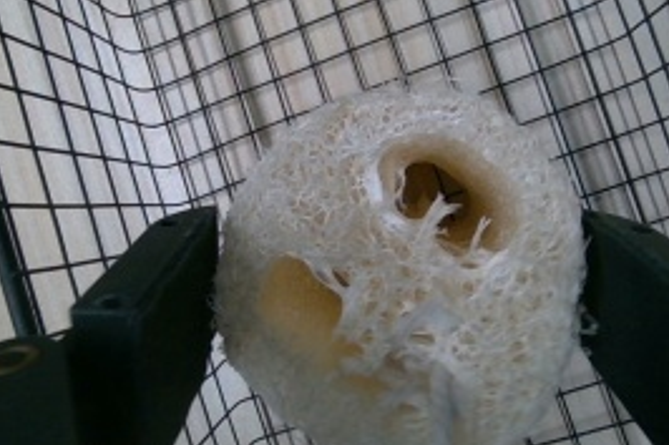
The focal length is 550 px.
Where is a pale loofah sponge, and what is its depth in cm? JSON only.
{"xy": [398, 277], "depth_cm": 7.8}
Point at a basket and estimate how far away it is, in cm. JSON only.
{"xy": [147, 26], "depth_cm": 18.2}
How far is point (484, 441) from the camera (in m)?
0.079
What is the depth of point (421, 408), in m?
0.078
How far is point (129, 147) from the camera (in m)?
0.183
